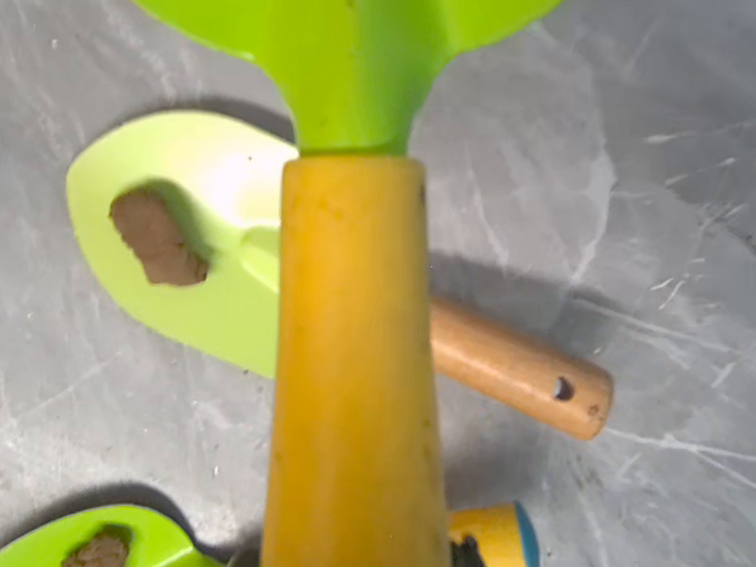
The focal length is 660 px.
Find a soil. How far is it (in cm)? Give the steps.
Location: (144, 221)
Opposite edges: (124, 194), (187, 285)
Size in pixels = √((187 - 124)² + (285 - 194)²) = 111 px
Real size ≈ 3.5 cm
Depth = focal length × real size / size in pixels = 660 × 3.5 / 111 = 20.8 cm
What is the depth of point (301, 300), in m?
0.076
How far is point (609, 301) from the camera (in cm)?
24.2
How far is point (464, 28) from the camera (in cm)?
8.9
